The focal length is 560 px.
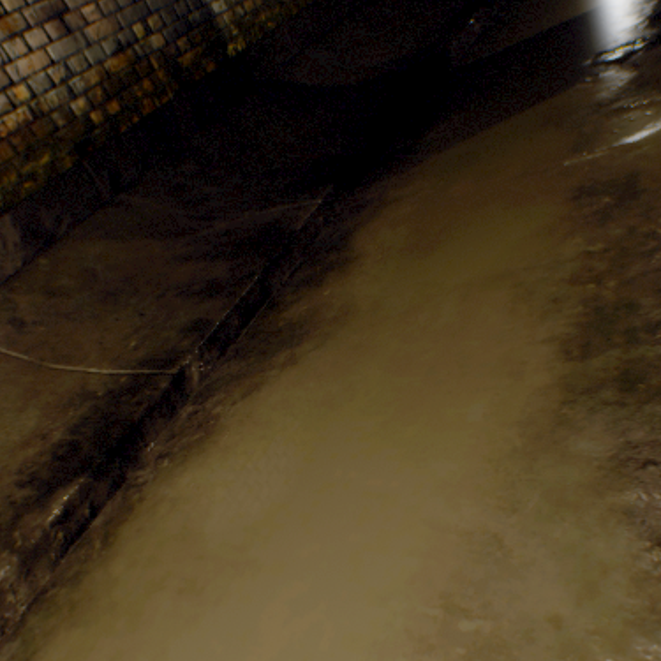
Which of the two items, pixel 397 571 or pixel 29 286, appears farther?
pixel 29 286

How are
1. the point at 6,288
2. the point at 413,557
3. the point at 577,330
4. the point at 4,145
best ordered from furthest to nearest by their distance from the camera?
the point at 4,145 → the point at 6,288 → the point at 577,330 → the point at 413,557

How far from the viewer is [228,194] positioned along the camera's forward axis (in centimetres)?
344

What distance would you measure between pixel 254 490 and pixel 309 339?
700mm

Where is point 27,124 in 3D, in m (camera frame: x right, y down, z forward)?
(-1.65, -1.09, 3.26)

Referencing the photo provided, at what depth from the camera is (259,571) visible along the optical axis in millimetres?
1233

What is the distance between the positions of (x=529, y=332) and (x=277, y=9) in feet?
15.3

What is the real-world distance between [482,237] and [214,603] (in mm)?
1526

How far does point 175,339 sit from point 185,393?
278mm

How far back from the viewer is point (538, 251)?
1.85m

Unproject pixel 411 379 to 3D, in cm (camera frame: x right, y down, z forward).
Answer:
(23, 15, 158)

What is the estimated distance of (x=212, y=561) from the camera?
133cm

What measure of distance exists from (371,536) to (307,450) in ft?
1.29

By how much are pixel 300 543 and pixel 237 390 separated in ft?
2.67

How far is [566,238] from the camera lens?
184cm

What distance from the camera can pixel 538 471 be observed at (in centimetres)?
114

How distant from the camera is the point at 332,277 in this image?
239 cm

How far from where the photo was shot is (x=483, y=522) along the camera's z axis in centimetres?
109

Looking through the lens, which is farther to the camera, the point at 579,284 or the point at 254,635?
the point at 579,284

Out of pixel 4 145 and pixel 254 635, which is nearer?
pixel 254 635

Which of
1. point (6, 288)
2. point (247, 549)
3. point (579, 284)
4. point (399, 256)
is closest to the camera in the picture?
point (247, 549)

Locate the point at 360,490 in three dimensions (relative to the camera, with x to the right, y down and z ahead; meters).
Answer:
(0.07, 0.39, 1.31)

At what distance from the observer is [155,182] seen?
140 inches
